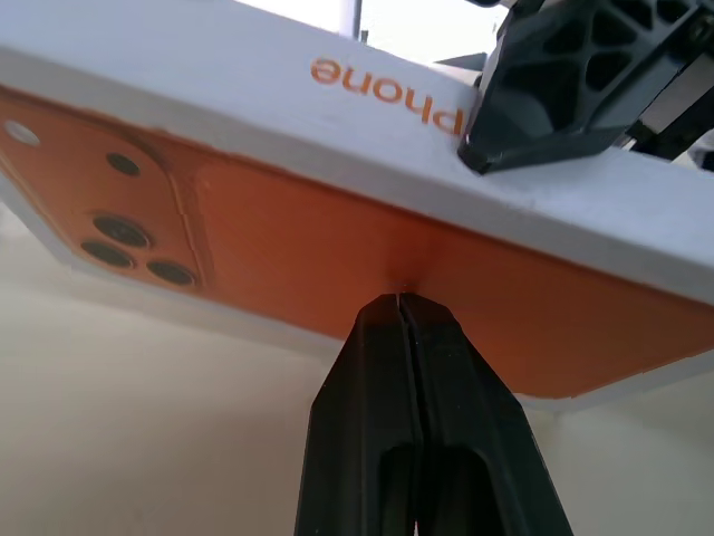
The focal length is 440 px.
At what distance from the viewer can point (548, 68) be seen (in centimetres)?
7.3

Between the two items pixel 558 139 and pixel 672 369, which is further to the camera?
pixel 672 369

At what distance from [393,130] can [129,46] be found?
44 mm

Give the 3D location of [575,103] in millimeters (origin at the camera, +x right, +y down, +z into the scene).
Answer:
(36, -28, 72)

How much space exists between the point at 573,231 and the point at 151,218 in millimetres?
87

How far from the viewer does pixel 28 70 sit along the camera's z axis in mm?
69

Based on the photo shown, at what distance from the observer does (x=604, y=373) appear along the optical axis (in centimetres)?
11.1

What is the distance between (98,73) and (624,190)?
0.087 meters

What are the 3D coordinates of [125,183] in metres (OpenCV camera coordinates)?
(-0.047, -0.018, 0.089)

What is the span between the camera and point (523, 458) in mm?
57

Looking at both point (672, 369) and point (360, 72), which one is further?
point (672, 369)

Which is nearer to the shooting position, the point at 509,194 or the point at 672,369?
the point at 509,194

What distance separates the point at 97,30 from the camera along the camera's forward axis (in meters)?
0.069

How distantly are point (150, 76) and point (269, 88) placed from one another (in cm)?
1.8

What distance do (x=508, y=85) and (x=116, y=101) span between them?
0.064m

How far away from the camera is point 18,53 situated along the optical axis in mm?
66

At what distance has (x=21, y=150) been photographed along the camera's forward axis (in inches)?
3.43

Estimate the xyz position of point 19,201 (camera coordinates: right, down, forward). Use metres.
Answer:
(-0.085, -0.017, 0.109)

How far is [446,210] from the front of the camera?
0.244ft

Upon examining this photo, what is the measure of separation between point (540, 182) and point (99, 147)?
0.258ft

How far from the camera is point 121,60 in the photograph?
6.8 centimetres
